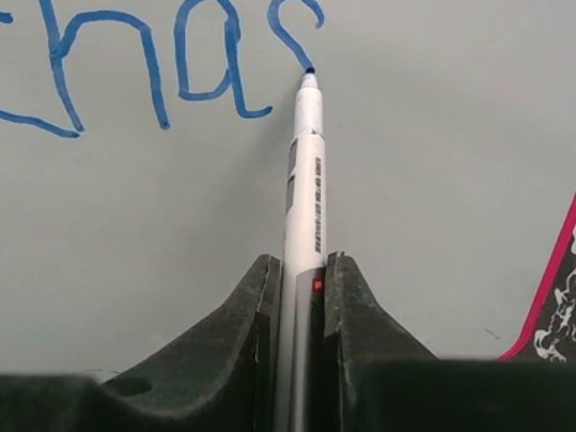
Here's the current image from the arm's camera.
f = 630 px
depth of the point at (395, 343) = 3.6 inches.
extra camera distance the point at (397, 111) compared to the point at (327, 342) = 3.9 inches.
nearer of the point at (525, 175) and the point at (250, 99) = The point at (250, 99).
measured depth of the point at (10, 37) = 6.9 inches.
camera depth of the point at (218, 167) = 8.5 inches.
